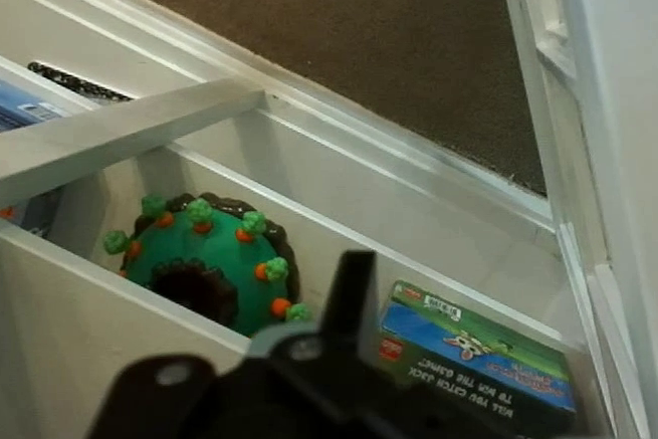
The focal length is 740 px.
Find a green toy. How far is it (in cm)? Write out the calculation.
Location: (206, 250)
Edges: (138, 217), (299, 295)
Apparent span = √((299 - 138)² + (295 - 217)²) = 179 px
True span ≈ 18.4 cm
Distance = focal length · true span / apparent span = 740 · 18.4 / 179 = 76.1 cm
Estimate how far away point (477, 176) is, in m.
1.114
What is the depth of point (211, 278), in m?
0.715
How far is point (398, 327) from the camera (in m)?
0.671
